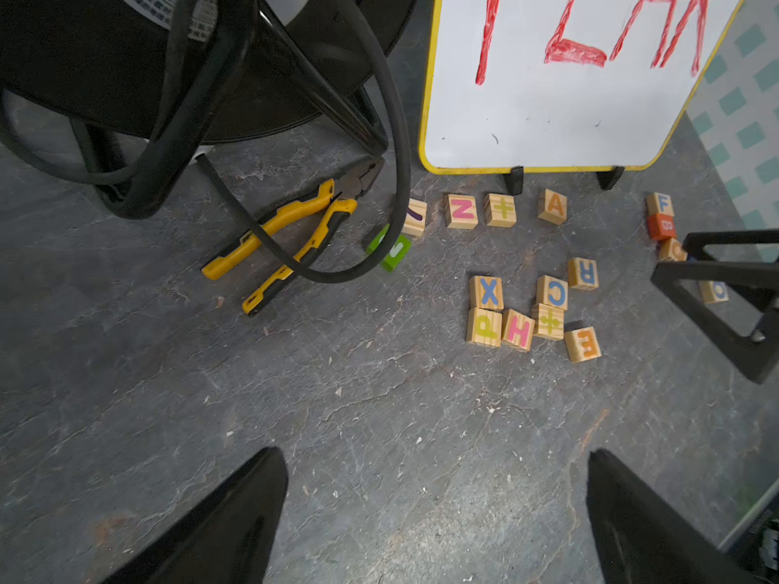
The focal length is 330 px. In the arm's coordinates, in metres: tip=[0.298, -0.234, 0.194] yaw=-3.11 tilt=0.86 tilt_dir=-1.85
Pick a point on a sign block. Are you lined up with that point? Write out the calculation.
Sign block: at (551, 286)
Going straight down, the gripper lands at: (358, 428)
Gap right in the image ~ 0.186 m
Gap up in the image ~ 0.125 m
Image right, in the arm's axes = (cos(yaw), sin(yaw)) = (cos(-3.11), sin(-3.11)) = (-1.000, -0.032)
Image up, in the arm's axes = (-sin(yaw), cos(yaw)) = (0.032, -1.000)
Move = gap right * image right + gap up * image up = 0.186 * (-1.000, -0.032) + 0.125 * (0.032, -1.000) = (-0.182, -0.131) m
New position = tip + move = (0.298, -0.234) + (-0.182, -0.131) = (0.116, -0.365) m
Distance to move = sqrt((-0.182)**2 + (-0.131)**2) = 0.224 m
Lined up (within 0.02 m)? 0.224 >= 0.02, so no
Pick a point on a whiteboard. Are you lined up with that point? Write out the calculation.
Whiteboard: at (554, 116)
Going straight down, the gripper lands at: (358, 428)
Gap right in the image ~ 0.167 m
Gap up in the image ~ 0.276 m
Image right, in the arm's axes = (cos(yaw), sin(yaw)) = (cos(-3.11), sin(-3.11)) = (-1.000, -0.032)
Image up, in the arm's axes = (-sin(yaw), cos(yaw)) = (0.032, -1.000)
Move = gap right * image right + gap up * image up = 0.167 * (-1.000, -0.032) + 0.276 * (0.032, -1.000) = (-0.158, -0.281) m
New position = tip + move = (0.298, -0.234) + (-0.158, -0.281) = (0.140, -0.515) m
Distance to move = sqrt((-0.158)**2 + (-0.281)**2) = 0.322 m
Lined up (within 0.02 m)? 0.322 >= 0.02, so no
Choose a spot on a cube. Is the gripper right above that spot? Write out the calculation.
Cube: at (583, 268)
Going straight down, the gripper lands at: (358, 428)
Gap right in the image ~ 0.232 m
Gap up in the image ~ 0.149 m
Image right, in the arm's axes = (cos(yaw), sin(yaw)) = (cos(-3.11), sin(-3.11)) = (-1.000, -0.032)
Image up, in the arm's axes = (-sin(yaw), cos(yaw)) = (0.032, -1.000)
Move = gap right * image right + gap up * image up = 0.232 * (-1.000, -0.032) + 0.149 * (0.032, -1.000) = (-0.227, -0.156) m
New position = tip + move = (0.298, -0.234) + (-0.227, -0.156) = (0.071, -0.390) m
Distance to move = sqrt((-0.227)**2 + (-0.156)**2) = 0.275 m
Lined up (within 0.02 m)? 0.275 >= 0.02, so no
